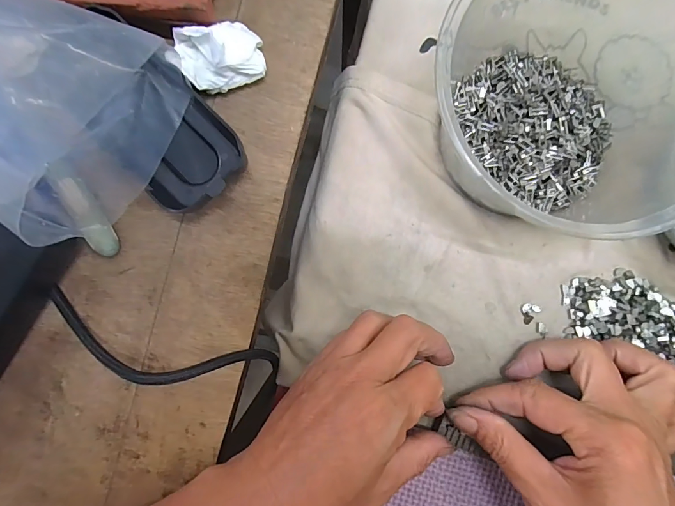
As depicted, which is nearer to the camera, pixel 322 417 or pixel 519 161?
pixel 322 417

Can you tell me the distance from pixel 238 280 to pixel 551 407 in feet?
0.57

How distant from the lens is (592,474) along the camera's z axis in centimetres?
16.7

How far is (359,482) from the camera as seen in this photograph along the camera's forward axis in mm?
161

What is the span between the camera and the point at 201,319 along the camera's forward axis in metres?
0.20

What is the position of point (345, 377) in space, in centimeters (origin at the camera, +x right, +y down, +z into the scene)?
(0.4, 6.0, 18.0)

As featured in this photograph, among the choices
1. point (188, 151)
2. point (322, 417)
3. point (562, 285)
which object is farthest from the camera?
point (562, 285)

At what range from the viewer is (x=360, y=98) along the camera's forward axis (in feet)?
0.79

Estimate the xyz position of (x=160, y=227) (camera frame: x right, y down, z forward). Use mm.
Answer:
(-98, -14, 205)

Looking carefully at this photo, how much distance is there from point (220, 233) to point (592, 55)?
258 millimetres

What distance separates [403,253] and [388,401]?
9.2 centimetres

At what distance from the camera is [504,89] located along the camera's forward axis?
0.23 m

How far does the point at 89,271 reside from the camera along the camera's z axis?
20.5cm

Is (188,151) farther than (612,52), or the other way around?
(612,52)

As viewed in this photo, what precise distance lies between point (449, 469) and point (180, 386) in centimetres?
16.8

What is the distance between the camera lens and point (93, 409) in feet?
0.67

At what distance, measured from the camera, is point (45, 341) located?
205 millimetres

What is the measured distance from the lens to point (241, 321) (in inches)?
8.05

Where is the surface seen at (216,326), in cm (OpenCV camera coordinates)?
(-6.7, 4.0, 20.4)

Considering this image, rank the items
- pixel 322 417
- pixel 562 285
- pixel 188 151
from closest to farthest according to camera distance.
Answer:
pixel 322 417, pixel 188 151, pixel 562 285

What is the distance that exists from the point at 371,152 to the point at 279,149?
63 mm

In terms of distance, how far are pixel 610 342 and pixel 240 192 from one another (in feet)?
0.74

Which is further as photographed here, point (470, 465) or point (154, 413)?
point (470, 465)
